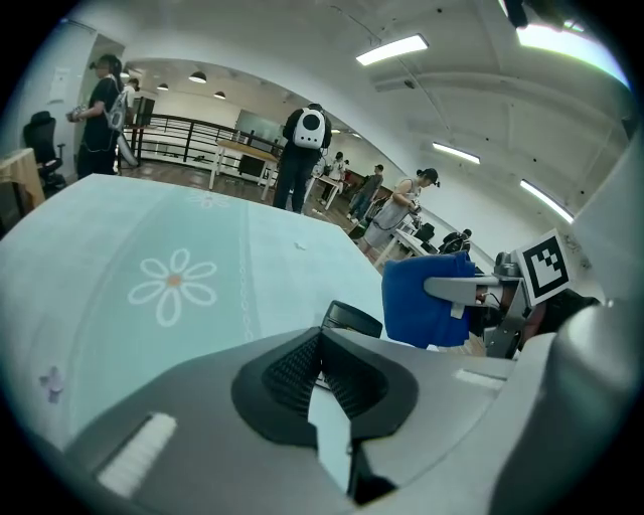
depth from camera for the point at (193, 153) 2.39m
Please tell me the depth of the point at (382, 125) as seen from the camera. 3.15m
What's the z-distance of the point at (437, 158) from the camera? 3.63m
Less than 0.5m from the camera: is that where the point at (259, 320) is? True or false? True
Based on this photo, what's the distance between the point at (282, 233) and the point at (431, 221)? 5.12m
How distant is the point at (193, 153) from the point at (437, 158)? 6.63m
